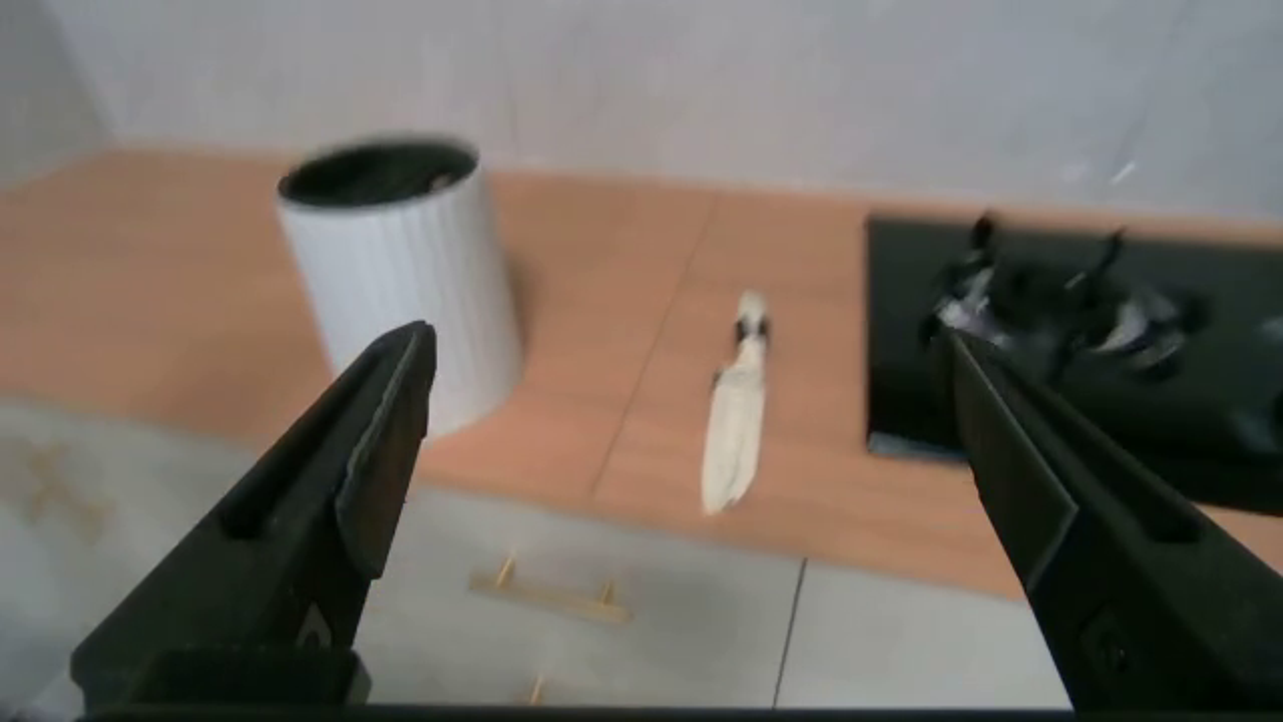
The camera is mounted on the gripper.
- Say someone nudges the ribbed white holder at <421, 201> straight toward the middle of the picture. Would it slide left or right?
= right
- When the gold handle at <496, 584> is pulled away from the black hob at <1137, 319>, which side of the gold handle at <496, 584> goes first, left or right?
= left
